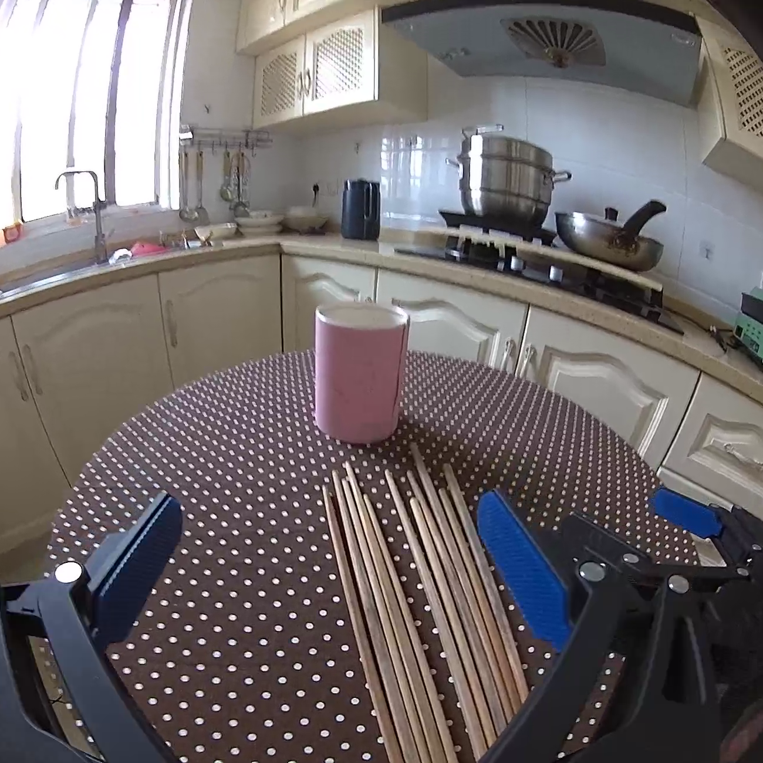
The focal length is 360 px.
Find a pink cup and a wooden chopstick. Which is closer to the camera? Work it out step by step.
Pink cup: at (360, 337), depth ≈ 28.7 cm
Wooden chopstick: at (376, 689), depth ≈ 13.7 cm
Compare the depths: 13.7 < 28.7
Closer: wooden chopstick
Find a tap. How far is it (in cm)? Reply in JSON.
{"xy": [98, 205], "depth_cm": 100.2}
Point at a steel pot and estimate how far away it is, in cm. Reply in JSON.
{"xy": [506, 176], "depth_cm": 75.0}
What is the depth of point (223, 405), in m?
0.388
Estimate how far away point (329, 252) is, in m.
1.015
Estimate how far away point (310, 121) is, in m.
1.294
